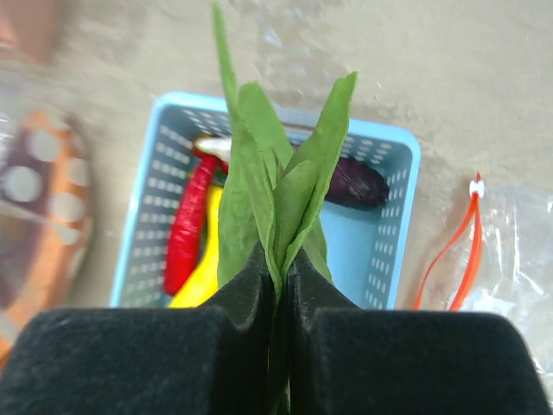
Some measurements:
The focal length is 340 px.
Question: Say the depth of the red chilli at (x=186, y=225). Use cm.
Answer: Roughly 30 centimetres.

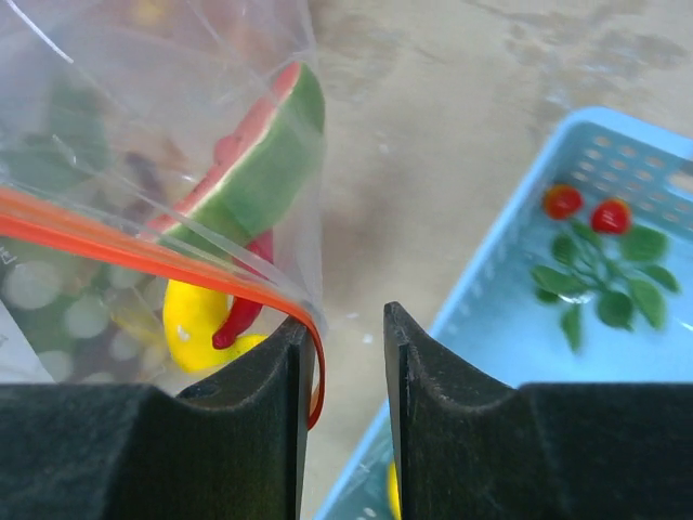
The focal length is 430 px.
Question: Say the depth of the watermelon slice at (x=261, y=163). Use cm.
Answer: Roughly 17 centimetres.

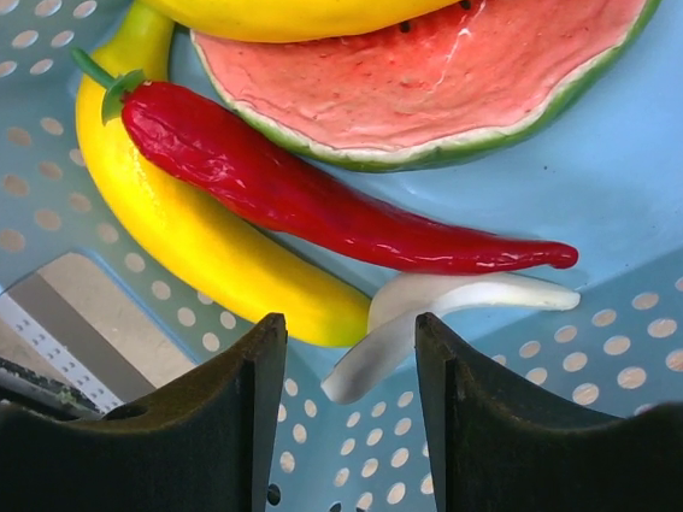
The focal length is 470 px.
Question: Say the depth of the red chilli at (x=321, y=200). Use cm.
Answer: Roughly 17 centimetres.

